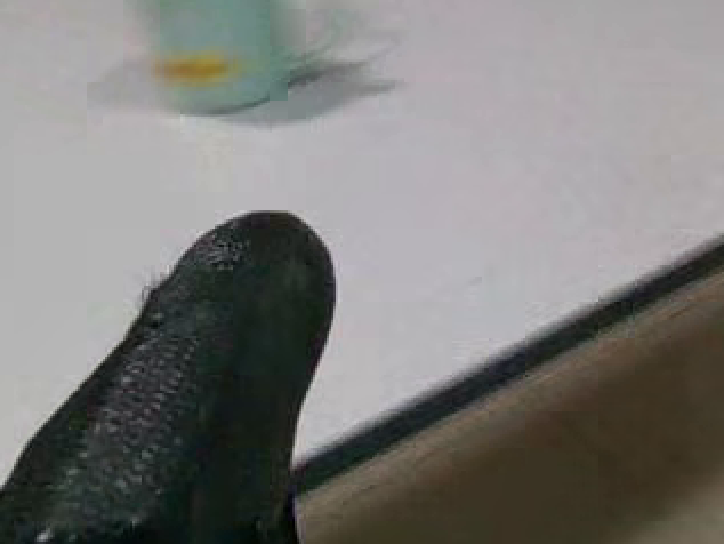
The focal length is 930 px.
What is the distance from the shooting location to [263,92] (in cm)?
46.7

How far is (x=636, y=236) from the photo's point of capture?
334 mm

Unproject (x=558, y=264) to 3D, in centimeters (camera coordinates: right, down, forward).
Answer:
(7.1, -0.3, 32.8)

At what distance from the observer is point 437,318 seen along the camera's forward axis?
0.314 metres

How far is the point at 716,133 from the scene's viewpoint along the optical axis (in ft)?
1.265

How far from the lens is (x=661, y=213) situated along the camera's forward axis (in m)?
0.344

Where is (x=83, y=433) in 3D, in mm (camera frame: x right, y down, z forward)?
(-18, 11, 65)

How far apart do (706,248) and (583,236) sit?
4.5 centimetres

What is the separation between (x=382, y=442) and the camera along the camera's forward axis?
283 millimetres

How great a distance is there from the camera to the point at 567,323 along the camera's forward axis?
0.303 metres

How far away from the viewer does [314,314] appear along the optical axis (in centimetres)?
9.8

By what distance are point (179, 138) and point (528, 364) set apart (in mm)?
233

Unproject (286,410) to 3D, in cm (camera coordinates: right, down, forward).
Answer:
(-0.7, 1.2, 8.5)

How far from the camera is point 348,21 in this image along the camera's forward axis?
1.805 ft
